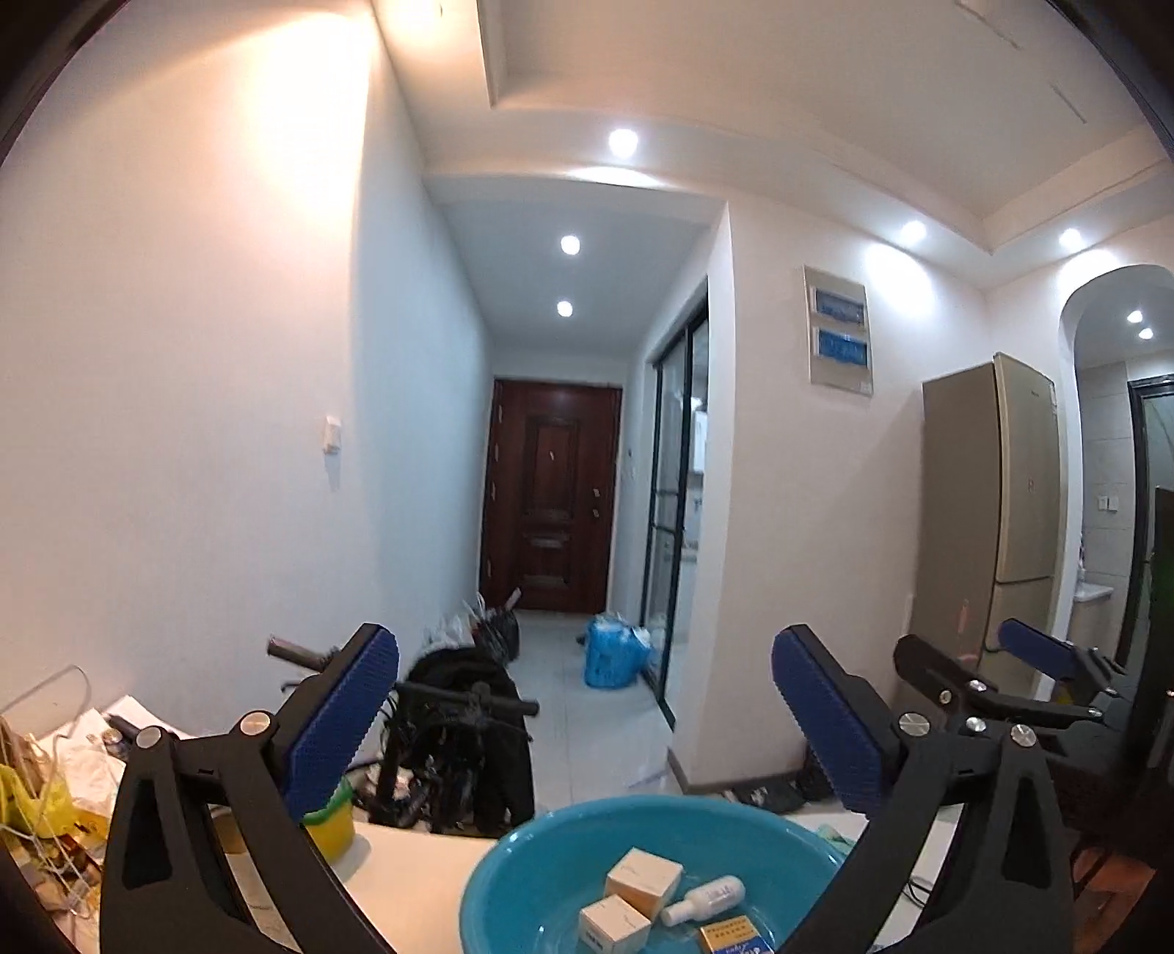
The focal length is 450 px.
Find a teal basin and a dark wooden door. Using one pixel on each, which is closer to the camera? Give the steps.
Teal basin: pixel (514, 874), depth ≈ 29.0 cm
Dark wooden door: pixel (552, 500), depth ≈ 398.3 cm
Compare the depths: 29.0 < 398.3
Closer: teal basin
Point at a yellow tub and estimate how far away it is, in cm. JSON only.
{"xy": [331, 820], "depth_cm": 31.1}
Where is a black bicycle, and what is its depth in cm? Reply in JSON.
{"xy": [448, 742], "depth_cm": 100.3}
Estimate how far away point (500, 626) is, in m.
2.73
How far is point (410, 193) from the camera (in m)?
1.33
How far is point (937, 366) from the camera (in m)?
1.50
